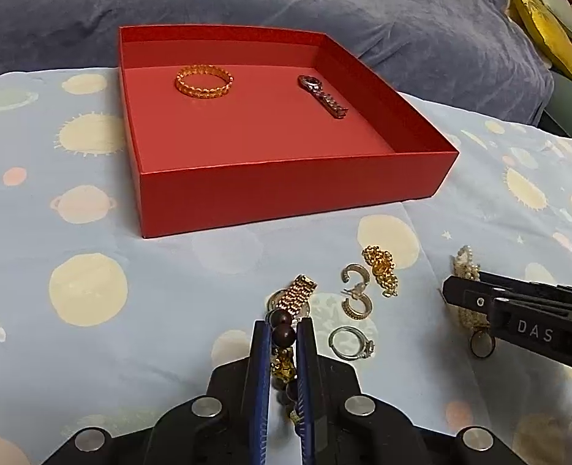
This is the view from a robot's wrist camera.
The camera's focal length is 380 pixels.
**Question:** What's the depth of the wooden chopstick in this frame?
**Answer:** I don't see a wooden chopstick.

**Question:** Tell which is farther away: pixel x=272, y=313 or pixel x=143, y=37.
**Answer:** Pixel x=143, y=37

